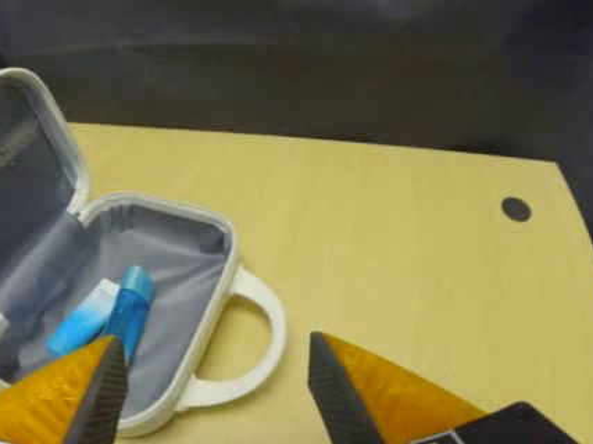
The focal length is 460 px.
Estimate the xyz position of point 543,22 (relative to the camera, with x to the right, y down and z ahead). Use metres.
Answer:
(0.409, -0.337, 0.582)

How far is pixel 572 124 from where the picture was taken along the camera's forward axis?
2.242 feet

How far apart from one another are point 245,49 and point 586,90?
591 millimetres

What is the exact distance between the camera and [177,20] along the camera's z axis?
0.659 meters

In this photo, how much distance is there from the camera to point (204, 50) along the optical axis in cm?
69.1

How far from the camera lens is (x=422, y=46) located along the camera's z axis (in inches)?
25.54

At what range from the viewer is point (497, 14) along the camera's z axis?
1.940 feet

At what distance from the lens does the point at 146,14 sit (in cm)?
65.1

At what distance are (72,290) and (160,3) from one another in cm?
52.7

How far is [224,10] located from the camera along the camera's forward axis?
2.104 feet

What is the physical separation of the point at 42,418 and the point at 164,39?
73.2 centimetres

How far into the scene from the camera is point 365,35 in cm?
64.8

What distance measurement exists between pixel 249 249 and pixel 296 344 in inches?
6.65

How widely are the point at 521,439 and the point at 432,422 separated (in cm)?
2.6

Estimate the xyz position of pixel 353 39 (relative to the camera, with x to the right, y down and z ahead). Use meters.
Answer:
(0.099, -0.315, 0.654)

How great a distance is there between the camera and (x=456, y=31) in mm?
623

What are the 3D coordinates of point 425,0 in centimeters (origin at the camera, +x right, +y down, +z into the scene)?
(21.1, -36.7, 59.7)

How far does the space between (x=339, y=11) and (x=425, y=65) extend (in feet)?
0.544
